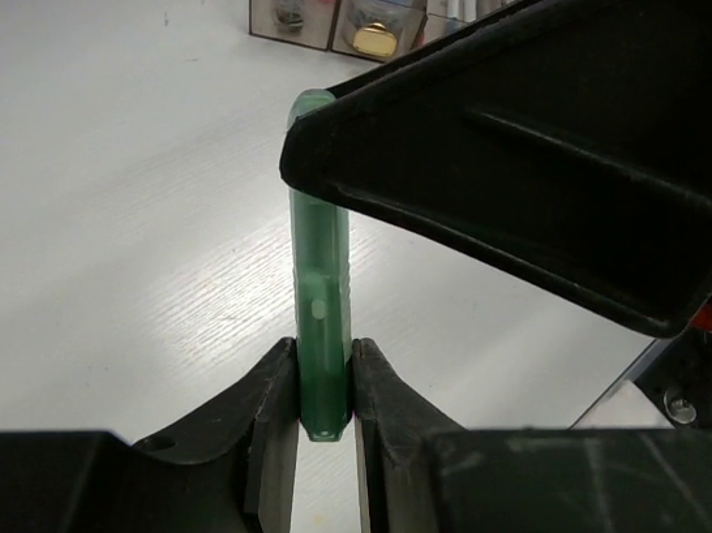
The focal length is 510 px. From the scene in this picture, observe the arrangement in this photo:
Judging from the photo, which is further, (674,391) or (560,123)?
(674,391)

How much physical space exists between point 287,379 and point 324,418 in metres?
0.02

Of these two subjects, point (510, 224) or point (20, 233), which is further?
point (20, 233)

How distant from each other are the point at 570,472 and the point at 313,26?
517mm

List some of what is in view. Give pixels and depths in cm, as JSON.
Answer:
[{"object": "tray", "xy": [267, 9], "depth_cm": 47.5}, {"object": "tube", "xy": [321, 316], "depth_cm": 11.4}]

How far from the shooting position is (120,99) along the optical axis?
0.44 metres

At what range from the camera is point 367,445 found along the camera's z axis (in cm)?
3.3

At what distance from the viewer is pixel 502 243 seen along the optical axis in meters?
0.10

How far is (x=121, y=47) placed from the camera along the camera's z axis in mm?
460

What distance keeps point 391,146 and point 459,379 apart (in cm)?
32.7

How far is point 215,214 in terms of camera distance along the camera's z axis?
1.349 feet

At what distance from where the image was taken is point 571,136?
0.305 ft

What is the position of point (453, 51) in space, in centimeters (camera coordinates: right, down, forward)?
(1.7, -3.8, 9.2)

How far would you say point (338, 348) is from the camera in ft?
0.40

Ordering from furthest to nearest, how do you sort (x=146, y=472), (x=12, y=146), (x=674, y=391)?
(x=674, y=391) > (x=12, y=146) > (x=146, y=472)

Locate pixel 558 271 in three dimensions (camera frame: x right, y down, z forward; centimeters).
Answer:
(4.0, 0.1, 10.3)

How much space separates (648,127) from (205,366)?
0.33m

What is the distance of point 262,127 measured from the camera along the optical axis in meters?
0.46
